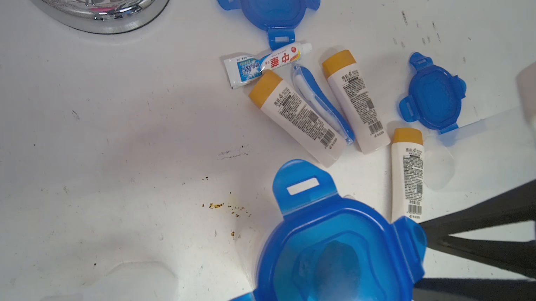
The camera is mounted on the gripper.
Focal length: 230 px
distance from camera to the toothpaste tube @ <245, 67>	26.5 cm
estimated width of the white bottle @ <341, 67>	3.6 cm
depth at the white bottle @ <341, 67>	28.3 cm
